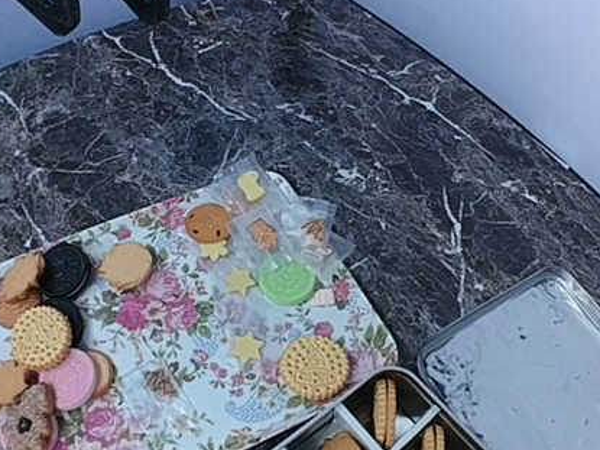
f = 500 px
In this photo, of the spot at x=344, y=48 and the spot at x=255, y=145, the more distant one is the spot at x=344, y=48.
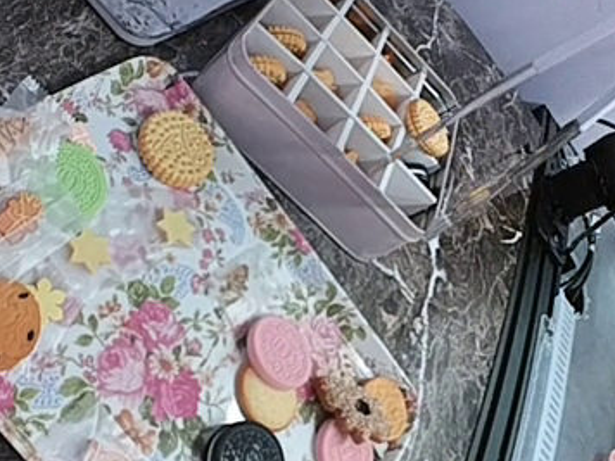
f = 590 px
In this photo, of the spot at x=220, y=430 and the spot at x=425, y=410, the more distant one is the spot at x=425, y=410.
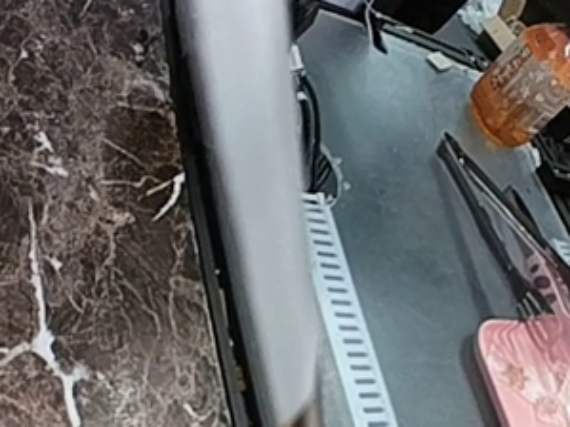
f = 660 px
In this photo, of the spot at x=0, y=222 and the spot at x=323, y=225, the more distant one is the spot at x=323, y=225.
